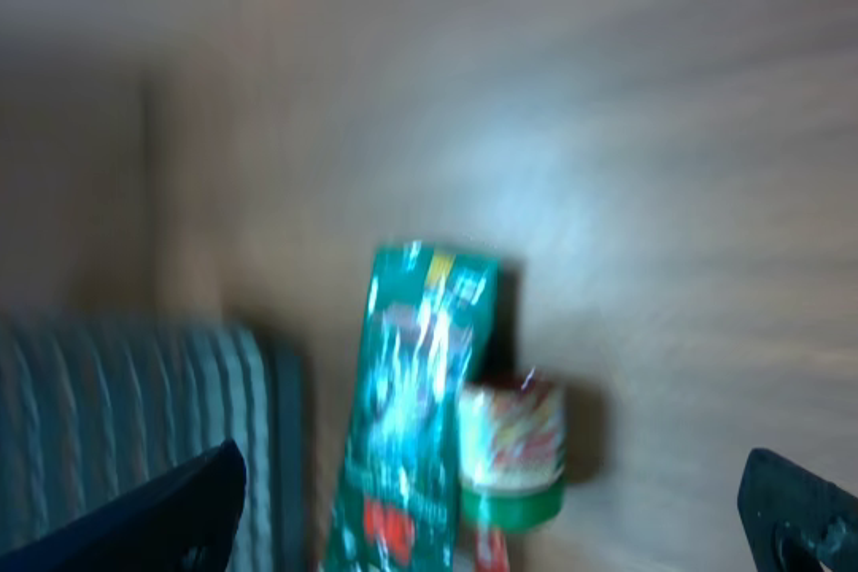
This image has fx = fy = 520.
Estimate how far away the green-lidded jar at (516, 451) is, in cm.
32.3
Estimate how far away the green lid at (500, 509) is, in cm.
32.0
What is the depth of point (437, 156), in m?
0.410
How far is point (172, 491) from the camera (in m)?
0.074
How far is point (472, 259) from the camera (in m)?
0.370
